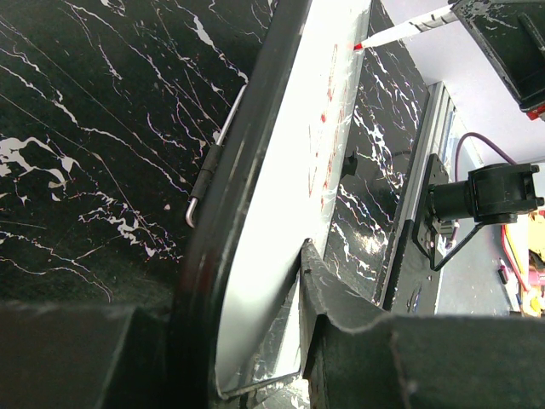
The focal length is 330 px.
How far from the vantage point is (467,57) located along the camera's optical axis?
66.7 cm

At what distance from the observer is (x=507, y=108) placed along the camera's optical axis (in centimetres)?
73.3

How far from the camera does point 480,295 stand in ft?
2.283

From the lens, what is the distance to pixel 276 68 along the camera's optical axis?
87mm

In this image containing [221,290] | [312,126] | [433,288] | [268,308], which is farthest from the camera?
[433,288]

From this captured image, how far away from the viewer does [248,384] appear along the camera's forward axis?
96mm

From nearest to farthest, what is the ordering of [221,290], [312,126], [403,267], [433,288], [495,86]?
1. [221,290]
2. [312,126]
3. [403,267]
4. [433,288]
5. [495,86]

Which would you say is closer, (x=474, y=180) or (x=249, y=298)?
(x=249, y=298)

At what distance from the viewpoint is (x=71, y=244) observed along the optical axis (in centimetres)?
21.2

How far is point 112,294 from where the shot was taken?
225 millimetres

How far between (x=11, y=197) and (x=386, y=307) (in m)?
0.431

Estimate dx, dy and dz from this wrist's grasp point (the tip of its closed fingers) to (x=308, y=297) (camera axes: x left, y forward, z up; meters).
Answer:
(-0.011, -0.061, -0.005)

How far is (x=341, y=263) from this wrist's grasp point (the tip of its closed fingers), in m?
0.267

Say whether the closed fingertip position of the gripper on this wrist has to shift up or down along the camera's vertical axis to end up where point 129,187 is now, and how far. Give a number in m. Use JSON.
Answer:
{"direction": "up", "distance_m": 0.034}

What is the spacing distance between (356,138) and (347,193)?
86 mm

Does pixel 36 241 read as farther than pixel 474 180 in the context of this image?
No

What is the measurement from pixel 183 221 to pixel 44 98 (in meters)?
0.125

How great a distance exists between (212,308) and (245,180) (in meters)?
0.029

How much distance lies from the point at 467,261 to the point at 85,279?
692 millimetres

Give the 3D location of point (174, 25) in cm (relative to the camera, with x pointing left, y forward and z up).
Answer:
(8.6, 28.7, 15.8)

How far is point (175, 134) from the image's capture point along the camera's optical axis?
273 mm

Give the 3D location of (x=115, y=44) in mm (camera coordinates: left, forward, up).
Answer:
(120, 249, 124)

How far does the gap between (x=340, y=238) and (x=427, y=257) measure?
0.229 meters

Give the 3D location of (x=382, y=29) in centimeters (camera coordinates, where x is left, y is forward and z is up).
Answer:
(-18.7, 56.4, 30.6)

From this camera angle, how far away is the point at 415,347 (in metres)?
0.032

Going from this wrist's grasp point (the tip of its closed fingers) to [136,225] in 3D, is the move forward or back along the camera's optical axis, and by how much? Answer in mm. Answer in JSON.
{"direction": "forward", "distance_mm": 93}

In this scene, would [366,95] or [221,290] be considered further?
[366,95]
